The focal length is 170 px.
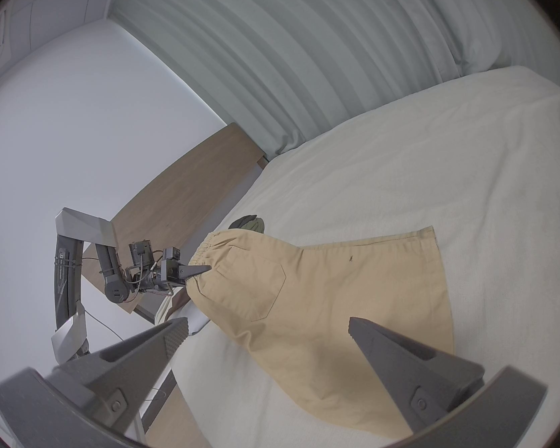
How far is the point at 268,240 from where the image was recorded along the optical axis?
360 mm

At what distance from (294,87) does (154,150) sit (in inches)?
39.71

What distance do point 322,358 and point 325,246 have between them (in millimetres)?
204

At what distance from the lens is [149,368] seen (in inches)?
1.76

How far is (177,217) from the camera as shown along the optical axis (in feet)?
3.020

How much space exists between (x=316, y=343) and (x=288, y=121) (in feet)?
4.461

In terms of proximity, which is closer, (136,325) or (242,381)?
(242,381)

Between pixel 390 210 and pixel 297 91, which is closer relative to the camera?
pixel 390 210

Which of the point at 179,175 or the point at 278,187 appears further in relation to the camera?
the point at 179,175

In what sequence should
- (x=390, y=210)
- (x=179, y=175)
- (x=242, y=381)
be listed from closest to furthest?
1. (x=242, y=381)
2. (x=390, y=210)
3. (x=179, y=175)

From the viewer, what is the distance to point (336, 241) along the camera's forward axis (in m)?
0.346

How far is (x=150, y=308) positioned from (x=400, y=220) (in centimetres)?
115.4

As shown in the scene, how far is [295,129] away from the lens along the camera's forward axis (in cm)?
122.5

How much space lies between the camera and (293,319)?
261 millimetres

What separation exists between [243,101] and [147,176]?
0.873 m

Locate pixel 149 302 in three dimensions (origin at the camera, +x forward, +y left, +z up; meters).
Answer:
(0.752, 0.720, -0.432)

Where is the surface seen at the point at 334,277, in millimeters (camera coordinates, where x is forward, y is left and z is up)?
(278, -92, -87)

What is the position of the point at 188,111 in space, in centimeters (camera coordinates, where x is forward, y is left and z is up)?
(113.1, 70.8, 90.0)

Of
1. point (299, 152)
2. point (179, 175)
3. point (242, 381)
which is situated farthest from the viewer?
point (299, 152)

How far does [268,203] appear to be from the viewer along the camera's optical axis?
763mm

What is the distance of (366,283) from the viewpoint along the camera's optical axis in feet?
0.767

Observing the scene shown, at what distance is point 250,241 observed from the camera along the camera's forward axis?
366 millimetres

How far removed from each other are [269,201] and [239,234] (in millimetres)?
414
